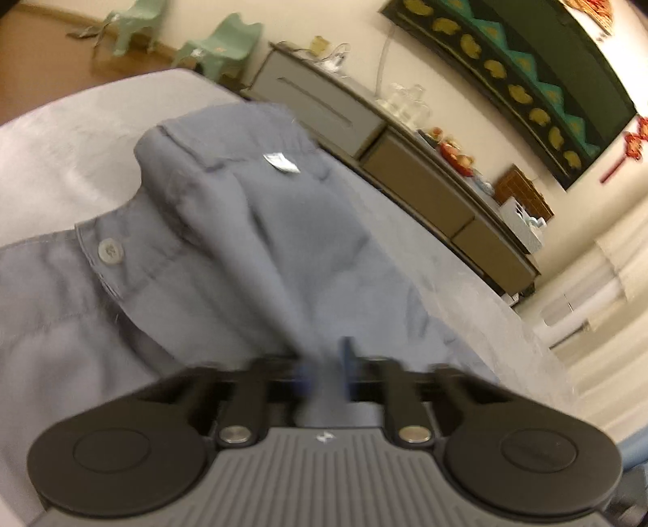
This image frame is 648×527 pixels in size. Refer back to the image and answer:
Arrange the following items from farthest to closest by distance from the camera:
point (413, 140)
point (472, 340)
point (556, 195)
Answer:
1. point (556, 195)
2. point (413, 140)
3. point (472, 340)

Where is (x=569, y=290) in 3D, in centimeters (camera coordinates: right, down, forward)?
(151.2, 9.7, 142.5)

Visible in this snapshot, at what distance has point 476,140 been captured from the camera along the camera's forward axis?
4.512 feet

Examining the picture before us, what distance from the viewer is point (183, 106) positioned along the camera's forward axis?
306 millimetres

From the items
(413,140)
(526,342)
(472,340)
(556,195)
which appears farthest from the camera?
(556,195)

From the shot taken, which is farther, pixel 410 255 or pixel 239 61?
pixel 239 61

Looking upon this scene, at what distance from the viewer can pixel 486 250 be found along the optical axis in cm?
134.9

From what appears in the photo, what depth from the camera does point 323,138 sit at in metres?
1.258

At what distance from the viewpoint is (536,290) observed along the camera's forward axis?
171.9 cm

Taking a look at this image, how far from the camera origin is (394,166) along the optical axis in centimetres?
123.6

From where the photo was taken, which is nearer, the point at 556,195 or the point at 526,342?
the point at 526,342

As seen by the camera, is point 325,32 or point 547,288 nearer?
point 325,32

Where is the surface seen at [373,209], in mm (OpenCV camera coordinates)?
(66, -88, 403)

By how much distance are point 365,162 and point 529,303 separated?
142.4 cm

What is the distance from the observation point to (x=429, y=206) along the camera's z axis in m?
1.306

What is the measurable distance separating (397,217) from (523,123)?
1.340 meters

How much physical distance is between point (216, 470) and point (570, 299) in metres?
2.062

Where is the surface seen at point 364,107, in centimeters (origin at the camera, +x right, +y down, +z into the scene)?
(17.0, -70.6, 113.9)

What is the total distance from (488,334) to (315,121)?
1.153m

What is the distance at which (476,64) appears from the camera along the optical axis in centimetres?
105.3

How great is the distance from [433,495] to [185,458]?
0.049 meters

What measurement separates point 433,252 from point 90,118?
0.483 metres

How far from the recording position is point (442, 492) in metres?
0.044
